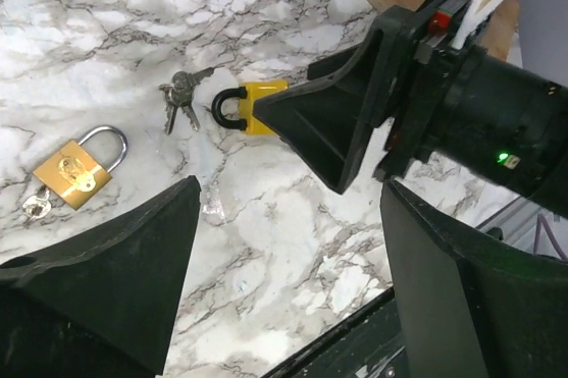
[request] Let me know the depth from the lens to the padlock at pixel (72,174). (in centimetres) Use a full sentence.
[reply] Relative to the camera, the padlock at pixel (72,174) sits at a depth of 25.5 centimetres.
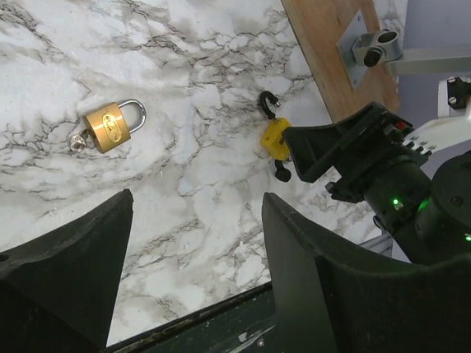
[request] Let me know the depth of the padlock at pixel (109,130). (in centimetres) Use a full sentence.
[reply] Relative to the camera, the padlock at pixel (109,130) sits at a depth of 28.1 centimetres.
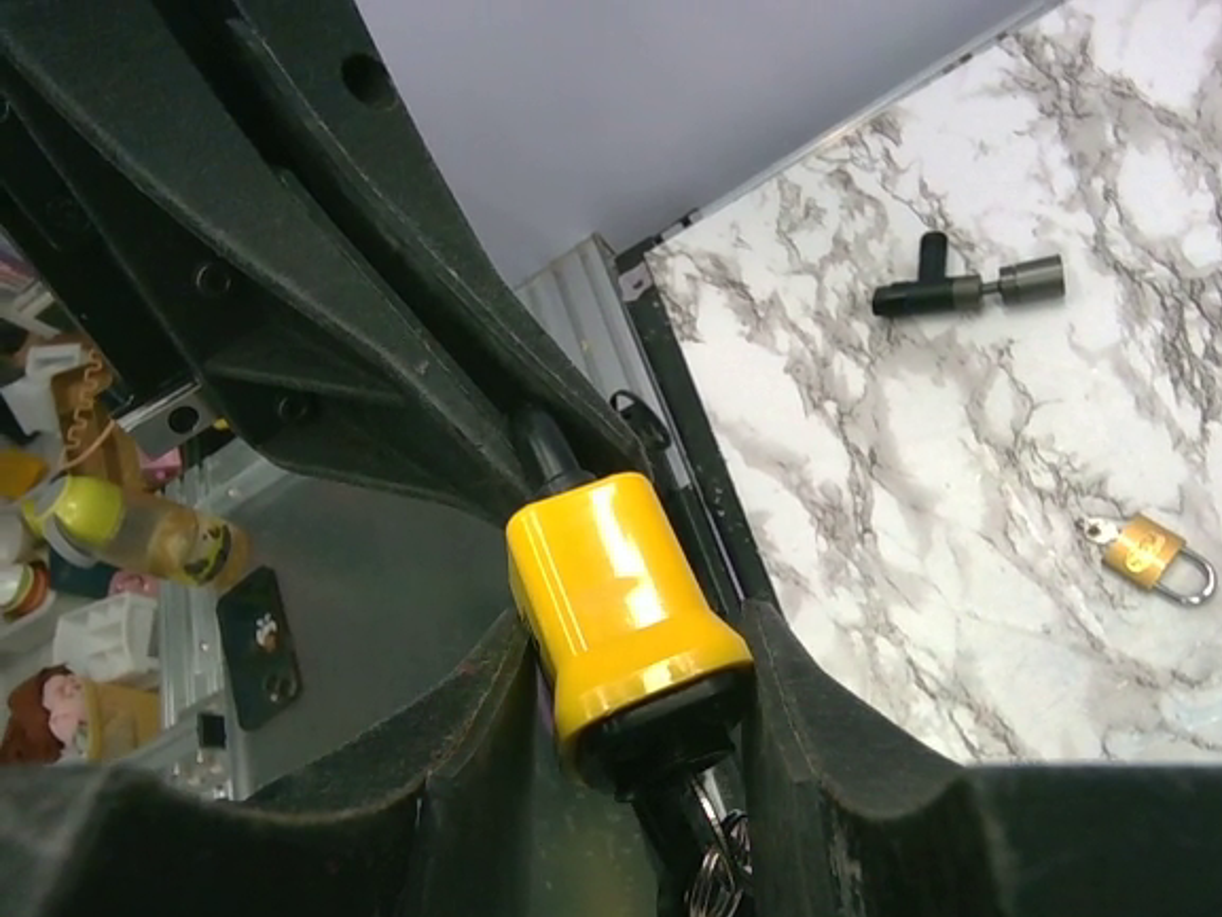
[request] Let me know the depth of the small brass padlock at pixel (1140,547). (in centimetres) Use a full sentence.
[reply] Relative to the camera, the small brass padlock at pixel (1140,547) sits at a depth of 48.5 centimetres.
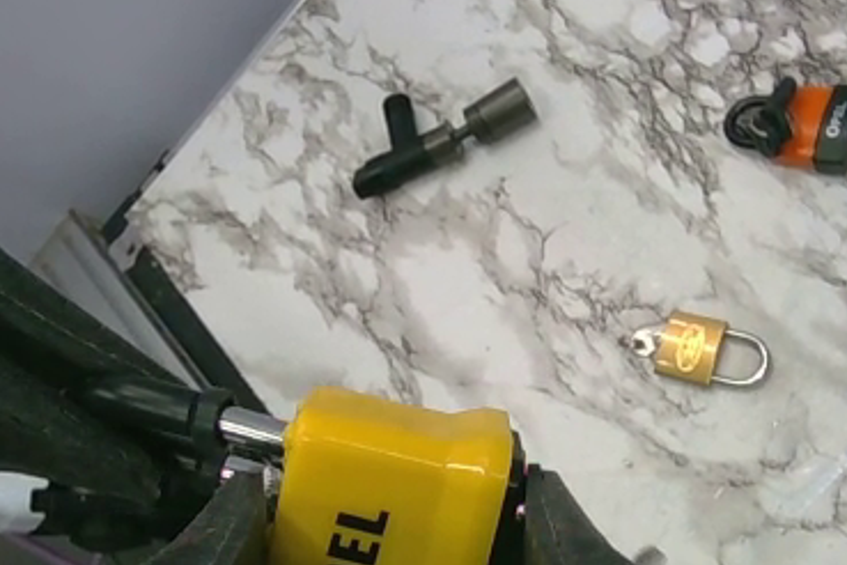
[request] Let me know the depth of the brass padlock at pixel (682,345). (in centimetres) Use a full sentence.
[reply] Relative to the camera, the brass padlock at pixel (682,345) sits at a depth of 48.6 centimetres.
